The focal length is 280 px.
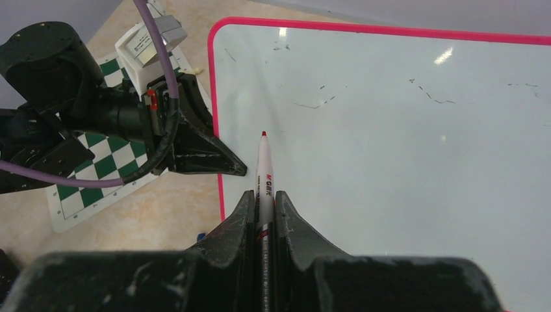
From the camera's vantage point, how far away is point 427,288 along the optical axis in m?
0.031

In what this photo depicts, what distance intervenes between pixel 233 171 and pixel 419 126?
19.4cm

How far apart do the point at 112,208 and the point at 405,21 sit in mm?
640

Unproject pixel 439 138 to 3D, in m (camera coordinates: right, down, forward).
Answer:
(0.155, -0.019, 0.264)

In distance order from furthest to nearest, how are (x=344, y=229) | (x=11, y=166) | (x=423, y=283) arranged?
1. (x=344, y=229)
2. (x=11, y=166)
3. (x=423, y=283)

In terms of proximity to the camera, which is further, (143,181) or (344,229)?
(143,181)

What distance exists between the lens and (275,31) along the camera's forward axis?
9.47 inches

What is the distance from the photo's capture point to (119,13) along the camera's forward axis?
2.171 feet

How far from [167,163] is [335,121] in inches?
7.10

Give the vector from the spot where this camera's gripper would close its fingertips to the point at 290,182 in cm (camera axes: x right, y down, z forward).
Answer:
(2.0, 0.8, 17.7)

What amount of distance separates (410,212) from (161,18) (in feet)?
1.072

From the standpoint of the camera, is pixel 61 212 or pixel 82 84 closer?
pixel 82 84

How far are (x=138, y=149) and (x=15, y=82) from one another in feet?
0.898

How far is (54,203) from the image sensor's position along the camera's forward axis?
487 millimetres

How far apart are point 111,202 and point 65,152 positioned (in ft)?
0.704

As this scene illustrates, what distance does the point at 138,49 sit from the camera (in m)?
0.240

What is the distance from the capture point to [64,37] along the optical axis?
250 mm

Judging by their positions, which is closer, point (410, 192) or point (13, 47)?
point (13, 47)

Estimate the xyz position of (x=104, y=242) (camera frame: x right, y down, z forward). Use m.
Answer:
(-0.276, 0.136, 0.449)

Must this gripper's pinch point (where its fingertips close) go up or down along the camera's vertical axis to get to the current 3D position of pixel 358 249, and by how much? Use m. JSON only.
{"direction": "down", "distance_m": 0.098}

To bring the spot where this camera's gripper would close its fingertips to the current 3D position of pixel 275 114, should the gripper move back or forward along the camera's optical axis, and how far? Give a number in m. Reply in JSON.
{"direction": "forward", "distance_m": 0.135}

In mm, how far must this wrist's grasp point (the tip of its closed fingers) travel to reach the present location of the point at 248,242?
70

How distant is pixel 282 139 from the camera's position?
11.73 inches

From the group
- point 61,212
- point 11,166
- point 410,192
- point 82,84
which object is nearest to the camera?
point 11,166

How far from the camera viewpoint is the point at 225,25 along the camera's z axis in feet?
0.820

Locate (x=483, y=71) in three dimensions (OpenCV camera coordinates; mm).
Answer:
(163, -68, 218)

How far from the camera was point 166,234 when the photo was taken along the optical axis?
441 mm
